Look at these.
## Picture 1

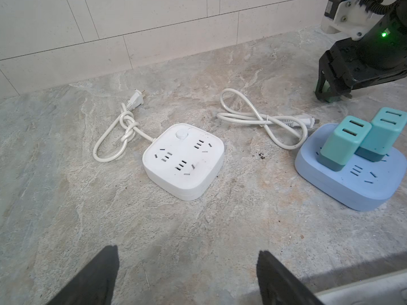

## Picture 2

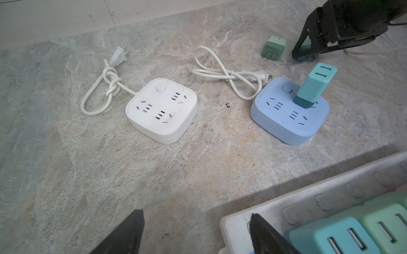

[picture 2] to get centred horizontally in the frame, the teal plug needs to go left.
